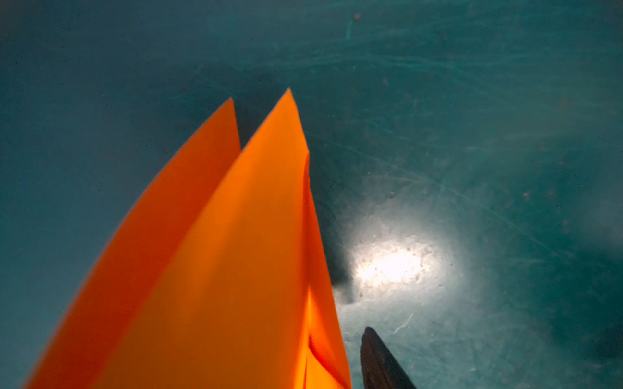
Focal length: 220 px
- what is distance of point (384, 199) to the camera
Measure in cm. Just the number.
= 9.4
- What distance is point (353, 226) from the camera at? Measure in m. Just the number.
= 0.098
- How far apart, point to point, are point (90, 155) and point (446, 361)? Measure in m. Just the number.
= 0.198
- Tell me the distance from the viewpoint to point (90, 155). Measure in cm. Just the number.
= 8.9
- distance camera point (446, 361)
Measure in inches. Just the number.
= 4.8
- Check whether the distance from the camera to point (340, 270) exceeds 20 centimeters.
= No
